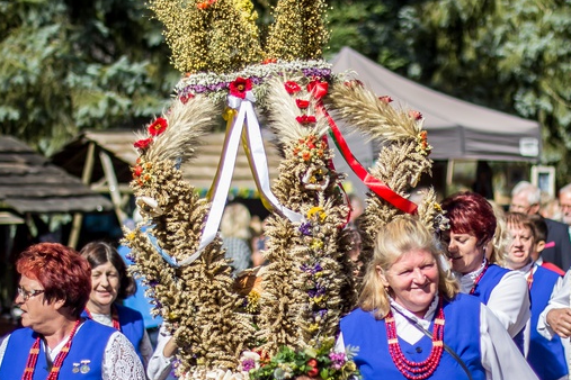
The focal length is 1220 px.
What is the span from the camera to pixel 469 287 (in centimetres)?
591

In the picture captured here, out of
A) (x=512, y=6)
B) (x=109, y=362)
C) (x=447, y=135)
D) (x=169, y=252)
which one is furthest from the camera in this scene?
(x=512, y=6)

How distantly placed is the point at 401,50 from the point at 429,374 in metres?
16.7

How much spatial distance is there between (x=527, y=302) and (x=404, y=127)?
109 cm

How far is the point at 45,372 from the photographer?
500 cm

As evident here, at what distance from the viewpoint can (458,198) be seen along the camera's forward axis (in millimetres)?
6085

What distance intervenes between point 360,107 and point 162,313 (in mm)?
1441

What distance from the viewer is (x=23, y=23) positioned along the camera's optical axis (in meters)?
17.4

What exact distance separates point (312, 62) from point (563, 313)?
1.95 metres

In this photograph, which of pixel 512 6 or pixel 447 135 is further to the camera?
pixel 512 6

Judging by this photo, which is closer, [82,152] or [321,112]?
[321,112]

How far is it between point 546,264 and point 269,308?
10.7 ft

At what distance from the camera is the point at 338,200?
20.0ft

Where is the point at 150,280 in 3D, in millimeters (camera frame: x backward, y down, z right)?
(-6061, 448, -667)

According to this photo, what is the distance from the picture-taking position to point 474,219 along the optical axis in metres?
5.99

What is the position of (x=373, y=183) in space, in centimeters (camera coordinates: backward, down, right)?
(-609, -3, 44)

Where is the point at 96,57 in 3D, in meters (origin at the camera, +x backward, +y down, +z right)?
(-18.51, -2.00, -2.86)

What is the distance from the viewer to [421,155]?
20.3 feet

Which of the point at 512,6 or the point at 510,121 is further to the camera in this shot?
the point at 512,6

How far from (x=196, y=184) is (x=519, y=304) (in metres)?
8.41

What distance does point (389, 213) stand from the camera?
6.15 metres

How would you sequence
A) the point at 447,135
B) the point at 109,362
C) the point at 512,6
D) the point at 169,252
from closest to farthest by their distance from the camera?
the point at 109,362 < the point at 169,252 < the point at 447,135 < the point at 512,6

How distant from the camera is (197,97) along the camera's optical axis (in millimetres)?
6231
